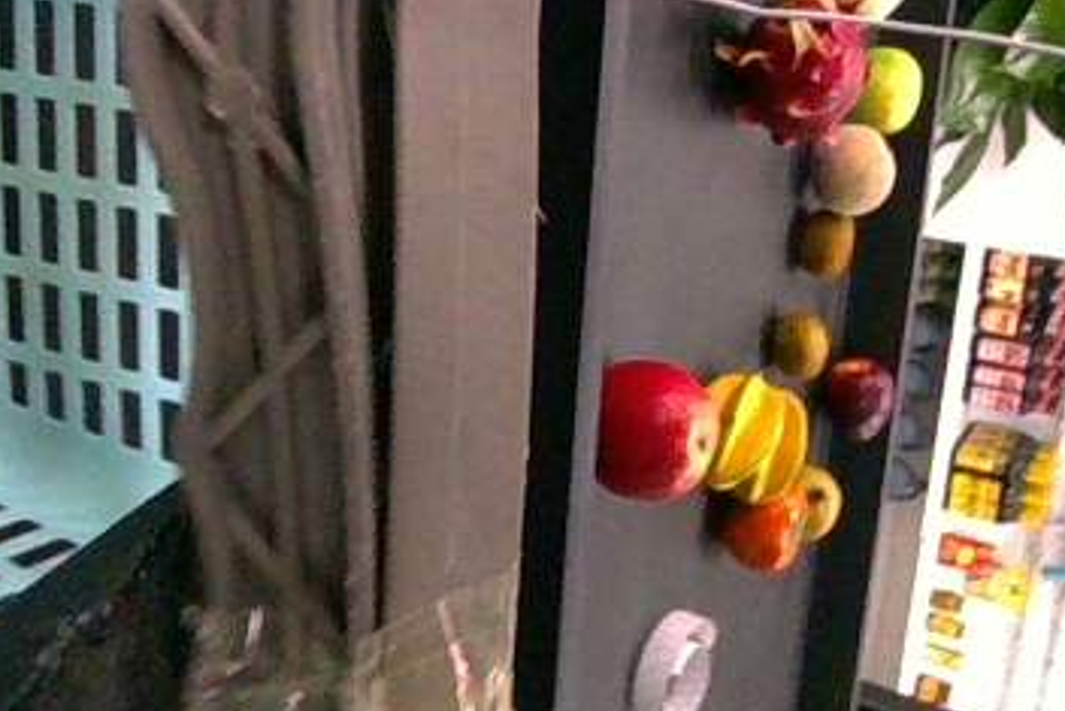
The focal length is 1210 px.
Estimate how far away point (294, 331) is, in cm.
8.4
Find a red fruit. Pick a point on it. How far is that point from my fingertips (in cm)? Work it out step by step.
Where the fingertips would meet: pixel (712, 526), depth ≈ 10.2 cm
Red fruit: pixel (661, 412), depth ≈ 81.7 cm
Forward = object depth - fingertip depth = 81.7 - 10.2 = 71.5 cm
Right of the fingertips ≈ 3.8 cm
Down from the fingertips ≈ 5.3 cm
Total distance = √(forward² + right² + down²) = √(71.5² + 3.8² + 5.3²) = 71.8 cm
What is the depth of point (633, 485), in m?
0.831
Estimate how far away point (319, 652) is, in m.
0.090
